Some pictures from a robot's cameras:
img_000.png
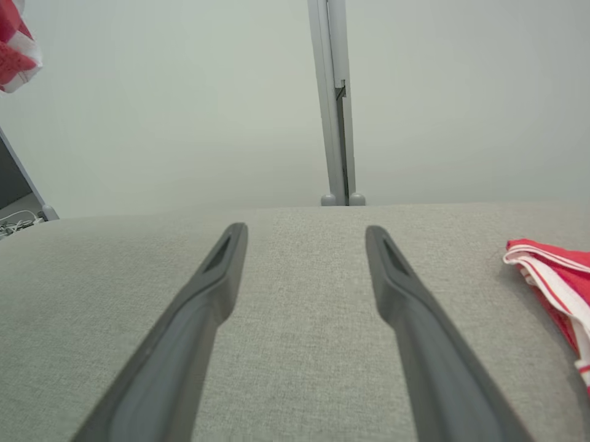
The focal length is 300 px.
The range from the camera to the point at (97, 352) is 26.4 centimeters.
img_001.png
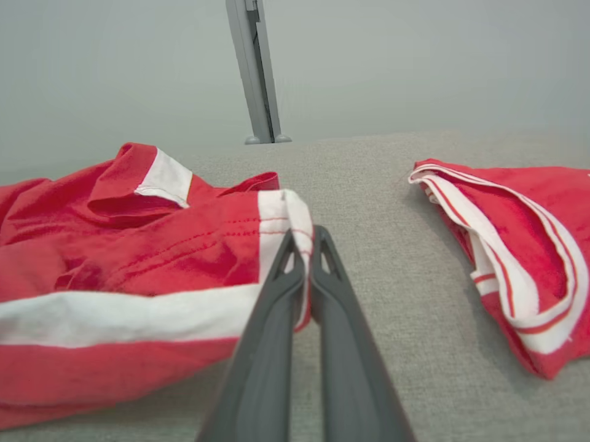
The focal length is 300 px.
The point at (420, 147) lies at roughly 34.4 centimeters from the camera.
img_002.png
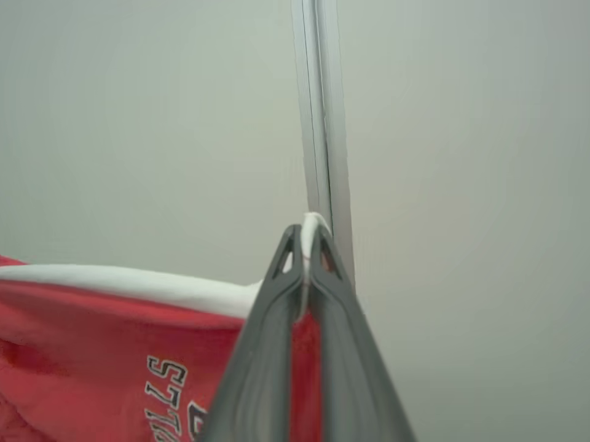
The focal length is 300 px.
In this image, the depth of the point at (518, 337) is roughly 40.9 centimeters.
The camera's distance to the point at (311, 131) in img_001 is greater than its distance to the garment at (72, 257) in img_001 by 47.7 centimeters.
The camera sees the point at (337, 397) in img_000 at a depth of 19.6 centimeters.
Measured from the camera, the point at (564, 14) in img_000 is 44.7 centimeters away.
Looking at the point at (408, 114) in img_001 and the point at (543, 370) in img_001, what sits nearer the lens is the point at (543, 370) in img_001.
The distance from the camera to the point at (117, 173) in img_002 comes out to 61.7 centimeters.
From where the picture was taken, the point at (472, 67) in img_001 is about 55.6 centimeters away.
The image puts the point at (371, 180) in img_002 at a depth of 45.0 centimeters.
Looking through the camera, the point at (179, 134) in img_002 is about 55.8 centimeters away.
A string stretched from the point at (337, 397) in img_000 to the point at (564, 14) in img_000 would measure 66.6 centimeters.
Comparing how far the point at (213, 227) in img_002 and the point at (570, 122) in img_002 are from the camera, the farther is the point at (213, 227) in img_002.
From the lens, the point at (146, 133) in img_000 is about 78.5 centimeters away.
